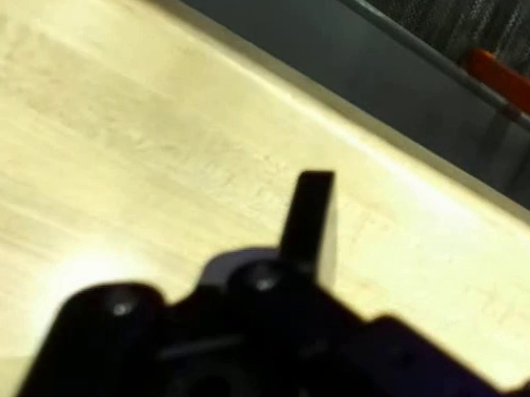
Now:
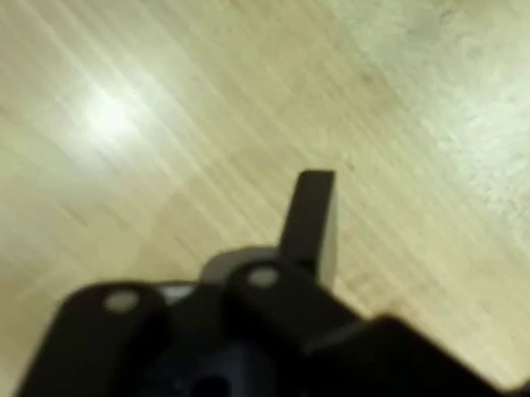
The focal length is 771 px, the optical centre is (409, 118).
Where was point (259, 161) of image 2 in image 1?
hidden
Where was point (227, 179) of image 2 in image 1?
hidden
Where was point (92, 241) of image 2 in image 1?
out of view
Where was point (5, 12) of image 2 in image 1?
hidden
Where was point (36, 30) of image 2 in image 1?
hidden
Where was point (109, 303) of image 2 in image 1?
on the gripper
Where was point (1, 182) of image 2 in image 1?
out of view
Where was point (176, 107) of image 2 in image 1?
hidden
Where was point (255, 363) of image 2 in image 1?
on the gripper
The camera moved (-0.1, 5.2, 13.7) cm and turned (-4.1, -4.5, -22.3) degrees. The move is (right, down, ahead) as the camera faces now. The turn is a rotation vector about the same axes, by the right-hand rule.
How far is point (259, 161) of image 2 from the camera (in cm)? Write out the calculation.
Same point in image 1: hidden, so can't triangulate
Depth by eye ≈ 21.7 cm
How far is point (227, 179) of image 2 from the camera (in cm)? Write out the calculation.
Same point in image 1: hidden, so can't triangulate
Depth by eye ≈ 22.0 cm
